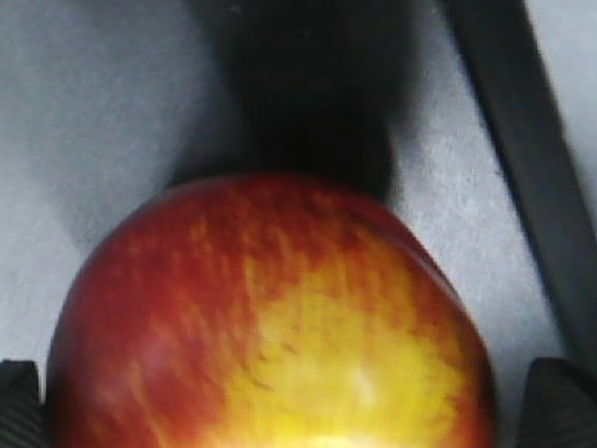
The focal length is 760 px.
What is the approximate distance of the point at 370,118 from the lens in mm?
160

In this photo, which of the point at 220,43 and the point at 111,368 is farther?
the point at 220,43

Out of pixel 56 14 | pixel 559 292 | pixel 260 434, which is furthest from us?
pixel 559 292

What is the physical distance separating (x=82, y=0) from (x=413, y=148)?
0.240 feet

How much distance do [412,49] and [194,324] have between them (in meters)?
0.077

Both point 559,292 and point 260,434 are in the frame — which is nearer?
point 260,434

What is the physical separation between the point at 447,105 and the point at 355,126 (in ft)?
0.063

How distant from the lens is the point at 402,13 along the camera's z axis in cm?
15.0

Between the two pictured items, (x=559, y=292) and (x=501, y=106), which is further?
(x=559, y=292)

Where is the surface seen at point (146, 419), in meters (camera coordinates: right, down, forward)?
(-0.021, 0.027, 0.104)

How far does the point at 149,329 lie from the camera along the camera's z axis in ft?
0.356

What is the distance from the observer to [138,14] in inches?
5.86

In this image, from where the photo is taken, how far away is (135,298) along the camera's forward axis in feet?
0.368

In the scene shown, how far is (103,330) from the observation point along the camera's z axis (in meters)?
0.112

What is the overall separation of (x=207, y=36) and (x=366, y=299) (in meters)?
0.070

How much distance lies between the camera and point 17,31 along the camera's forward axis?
5.91 inches

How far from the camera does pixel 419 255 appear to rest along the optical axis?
0.411ft

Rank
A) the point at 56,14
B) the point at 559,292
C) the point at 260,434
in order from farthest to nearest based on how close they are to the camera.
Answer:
the point at 559,292 → the point at 56,14 → the point at 260,434

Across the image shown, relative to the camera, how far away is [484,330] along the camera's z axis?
186mm

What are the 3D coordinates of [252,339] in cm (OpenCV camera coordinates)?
(-0.6, 1.6, 10.5)

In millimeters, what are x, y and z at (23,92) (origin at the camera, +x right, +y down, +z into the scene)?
(-56, -27, 156)

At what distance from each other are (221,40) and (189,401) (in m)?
0.077

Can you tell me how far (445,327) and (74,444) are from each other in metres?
0.057
